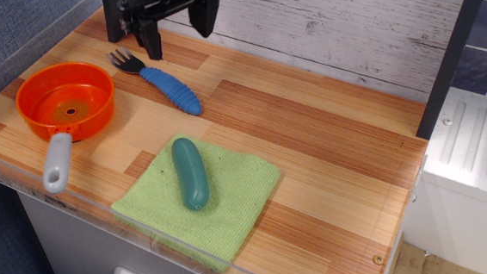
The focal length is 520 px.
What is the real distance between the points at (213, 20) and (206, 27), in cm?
0.9
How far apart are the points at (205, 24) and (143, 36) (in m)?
0.067
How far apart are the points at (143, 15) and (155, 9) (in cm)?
1.6
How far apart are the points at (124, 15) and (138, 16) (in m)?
0.012
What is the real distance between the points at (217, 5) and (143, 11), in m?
0.071
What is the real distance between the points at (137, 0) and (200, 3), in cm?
6.7
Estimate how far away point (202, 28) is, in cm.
48.9
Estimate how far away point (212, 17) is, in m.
0.475
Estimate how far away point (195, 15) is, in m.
0.488
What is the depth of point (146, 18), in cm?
43.3
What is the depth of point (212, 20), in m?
0.478
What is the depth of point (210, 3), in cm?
45.9
